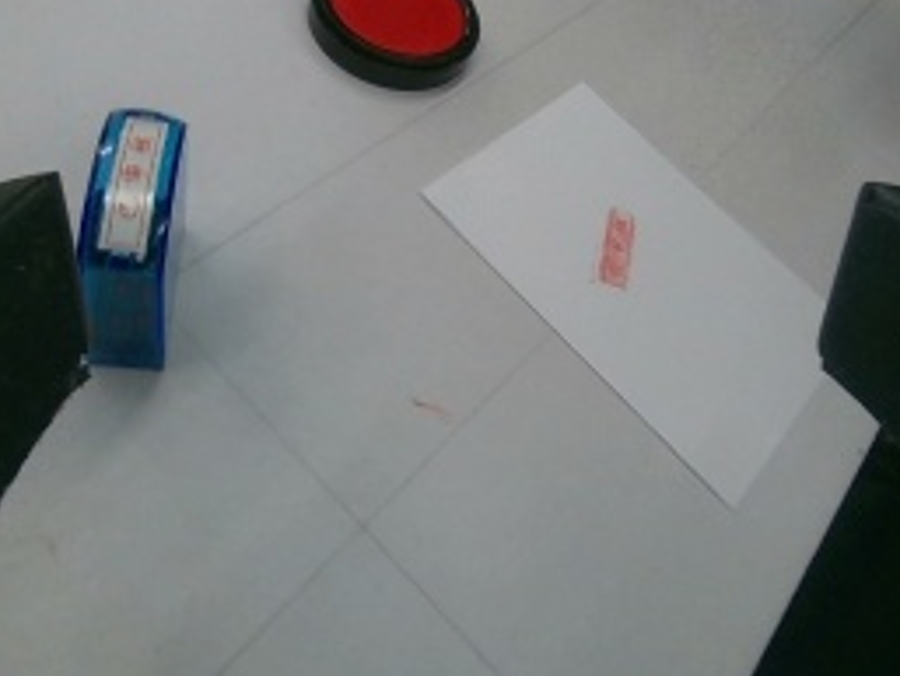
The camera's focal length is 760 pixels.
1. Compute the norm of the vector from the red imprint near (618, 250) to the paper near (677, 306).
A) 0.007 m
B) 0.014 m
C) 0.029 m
C) 0.029 m
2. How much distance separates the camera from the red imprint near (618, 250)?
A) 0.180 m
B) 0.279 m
B) 0.279 m
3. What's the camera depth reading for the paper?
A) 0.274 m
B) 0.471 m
A) 0.274 m
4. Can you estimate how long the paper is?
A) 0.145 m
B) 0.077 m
A) 0.145 m
